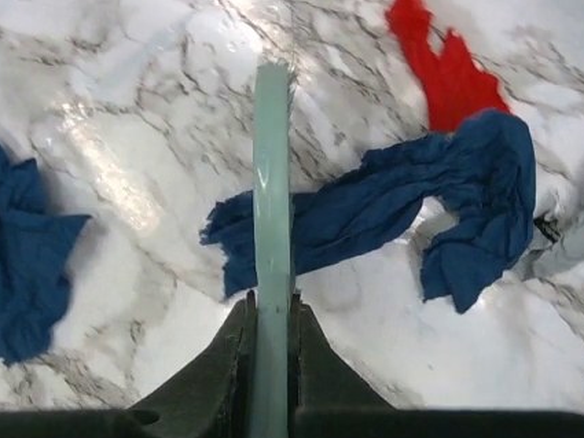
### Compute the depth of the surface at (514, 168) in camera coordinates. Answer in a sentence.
That's 26.1 cm.

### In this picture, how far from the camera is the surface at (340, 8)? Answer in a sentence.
The surface at (340, 8) sits about 27.2 cm away.

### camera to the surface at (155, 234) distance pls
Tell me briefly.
Maybe 28.9 cm.

